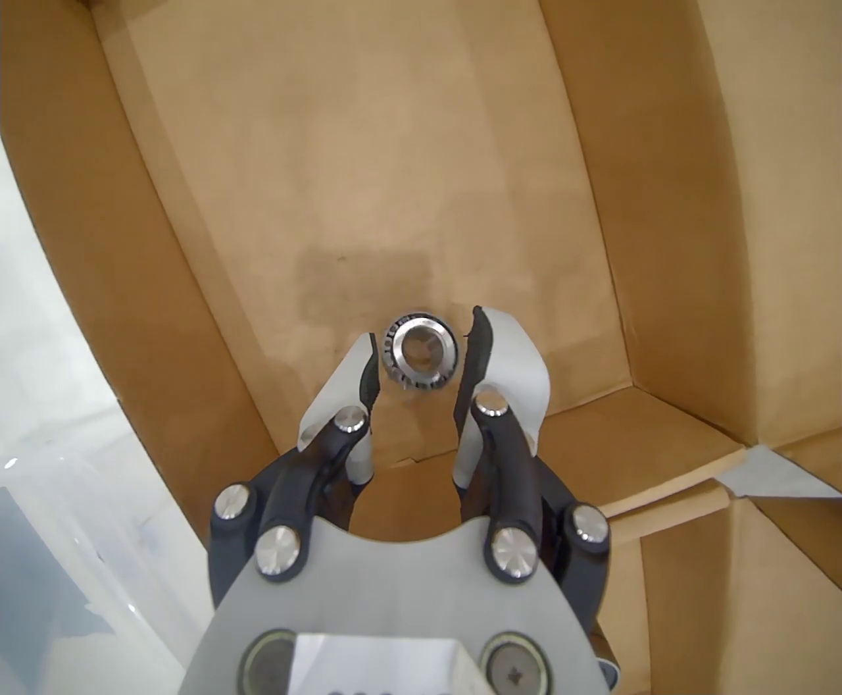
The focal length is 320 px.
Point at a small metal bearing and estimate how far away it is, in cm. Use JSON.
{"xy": [395, 353], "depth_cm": 14.6}
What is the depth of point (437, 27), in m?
0.127
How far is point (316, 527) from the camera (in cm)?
6.2
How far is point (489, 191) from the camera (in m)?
0.142
